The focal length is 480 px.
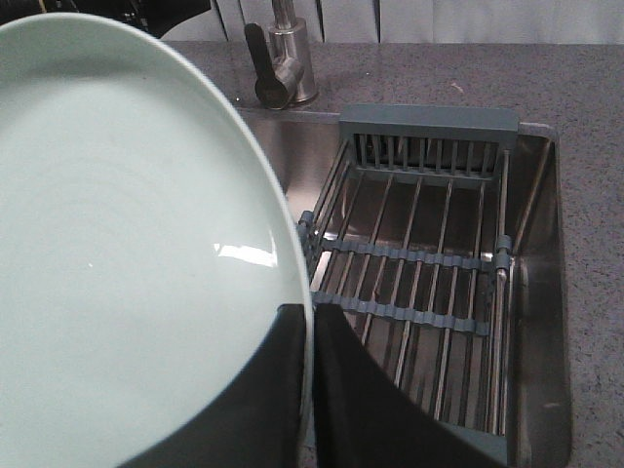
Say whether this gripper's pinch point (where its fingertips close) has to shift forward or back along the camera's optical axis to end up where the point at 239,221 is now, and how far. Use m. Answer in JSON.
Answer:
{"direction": "forward", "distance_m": 0.052}

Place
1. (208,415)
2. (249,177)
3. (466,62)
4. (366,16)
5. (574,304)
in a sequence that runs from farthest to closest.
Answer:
(366,16) > (466,62) > (574,304) > (249,177) > (208,415)

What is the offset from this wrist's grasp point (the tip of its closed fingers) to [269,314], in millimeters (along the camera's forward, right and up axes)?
(44, -14, -3)

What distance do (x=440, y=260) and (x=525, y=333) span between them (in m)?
0.11

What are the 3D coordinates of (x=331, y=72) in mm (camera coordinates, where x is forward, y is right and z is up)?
(634, 28, 189)

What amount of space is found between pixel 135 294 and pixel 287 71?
406mm

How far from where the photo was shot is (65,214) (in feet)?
0.61

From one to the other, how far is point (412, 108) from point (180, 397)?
44.8cm

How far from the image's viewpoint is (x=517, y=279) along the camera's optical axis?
1.389ft

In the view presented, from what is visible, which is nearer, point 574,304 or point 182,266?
point 182,266

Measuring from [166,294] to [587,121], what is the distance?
470mm

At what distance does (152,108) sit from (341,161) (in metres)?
0.41

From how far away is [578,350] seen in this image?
32.8cm

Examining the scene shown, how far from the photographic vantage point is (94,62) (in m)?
0.17

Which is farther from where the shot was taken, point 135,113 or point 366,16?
point 366,16

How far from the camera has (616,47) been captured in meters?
0.57

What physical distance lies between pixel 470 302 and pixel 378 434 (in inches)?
15.66

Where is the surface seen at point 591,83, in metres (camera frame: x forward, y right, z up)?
(0.532, 0.305, 0.146)

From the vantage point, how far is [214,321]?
172 mm

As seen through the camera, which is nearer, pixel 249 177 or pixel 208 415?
pixel 208 415

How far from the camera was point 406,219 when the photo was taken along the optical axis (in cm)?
52.5

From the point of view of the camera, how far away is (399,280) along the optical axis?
46.3 cm

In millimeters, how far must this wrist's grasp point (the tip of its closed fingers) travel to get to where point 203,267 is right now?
68

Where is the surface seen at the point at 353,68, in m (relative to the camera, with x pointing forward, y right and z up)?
(0.631, 0.056, 0.194)

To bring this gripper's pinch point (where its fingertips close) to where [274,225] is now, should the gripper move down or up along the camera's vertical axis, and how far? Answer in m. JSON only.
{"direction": "up", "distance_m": 0.027}

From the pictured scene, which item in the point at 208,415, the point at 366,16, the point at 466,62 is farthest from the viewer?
the point at 366,16

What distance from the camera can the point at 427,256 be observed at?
0.48m
